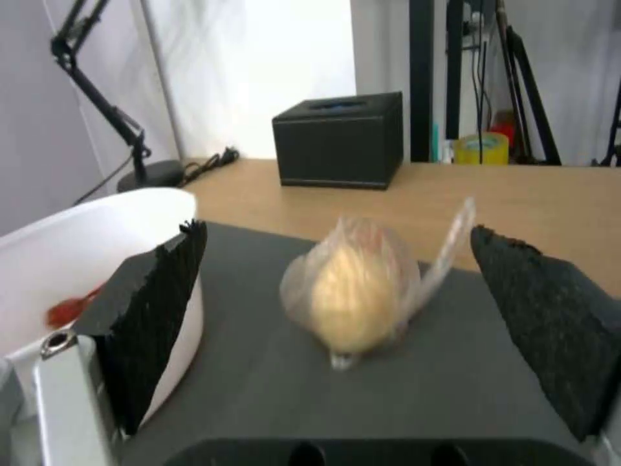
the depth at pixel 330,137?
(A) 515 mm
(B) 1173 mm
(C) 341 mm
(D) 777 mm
A
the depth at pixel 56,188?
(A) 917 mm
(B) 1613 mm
A
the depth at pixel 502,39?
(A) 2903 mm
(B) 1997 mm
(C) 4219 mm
B
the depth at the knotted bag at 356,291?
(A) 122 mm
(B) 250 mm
B
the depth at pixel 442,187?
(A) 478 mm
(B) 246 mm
A
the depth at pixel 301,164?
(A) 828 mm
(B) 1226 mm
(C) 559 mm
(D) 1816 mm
C
